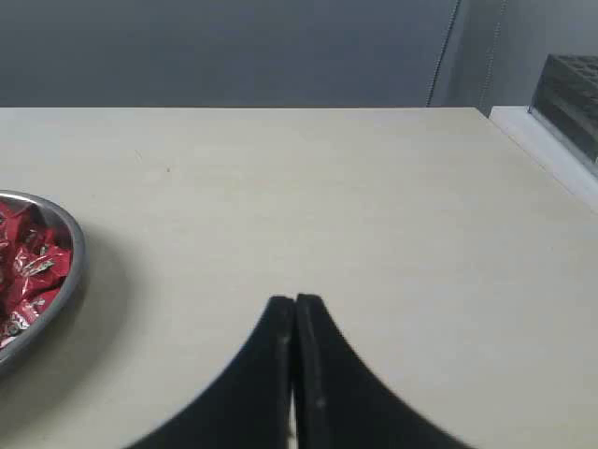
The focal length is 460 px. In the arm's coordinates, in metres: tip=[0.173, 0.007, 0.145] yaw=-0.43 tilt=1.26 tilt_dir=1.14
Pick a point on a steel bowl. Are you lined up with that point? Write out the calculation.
Steel bowl: at (50, 215)
Going straight down, the gripper lands: below the picture
Error right in the picture ≈ -0.200 m
Error up in the picture ≈ 0.226 m
Picture right, in the arm's axes = (cos(yaw), sin(yaw)) = (cos(-0.43), sin(-0.43)) = (0.909, -0.417)
Picture up, in the arm's axes = (-sin(yaw), cos(yaw)) = (0.417, 0.909)
Move = error right · picture right + error up · picture up = -0.200 · (0.909, -0.417) + 0.226 · (0.417, 0.909) = (-0.088, 0.289) m
New position = tip + move = (0.173, 0.007) + (-0.088, 0.289) = (0.085, 0.296) m
Length of the move = √((-0.088)² + 0.289²) = 0.302 m
Lined up (within 0.02 m)? 0.302 ≥ 0.02, so no
